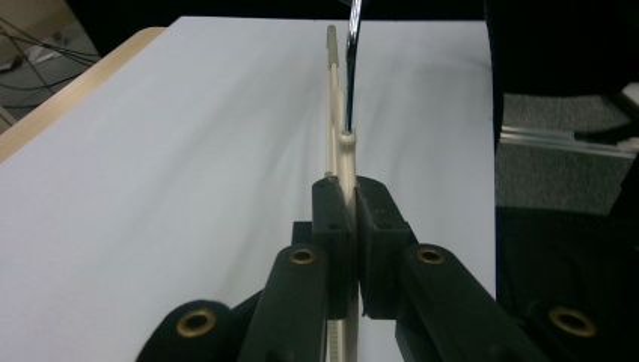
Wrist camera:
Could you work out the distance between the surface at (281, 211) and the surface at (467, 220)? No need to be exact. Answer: 15 cm.
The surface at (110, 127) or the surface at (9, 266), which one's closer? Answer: The surface at (9, 266).
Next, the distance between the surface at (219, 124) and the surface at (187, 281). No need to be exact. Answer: 18 cm.
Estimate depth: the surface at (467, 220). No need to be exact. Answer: 25 cm.
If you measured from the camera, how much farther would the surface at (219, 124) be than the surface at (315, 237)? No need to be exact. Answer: 28 cm.
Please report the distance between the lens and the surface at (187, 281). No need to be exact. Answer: 24 cm.
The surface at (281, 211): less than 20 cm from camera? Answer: No.
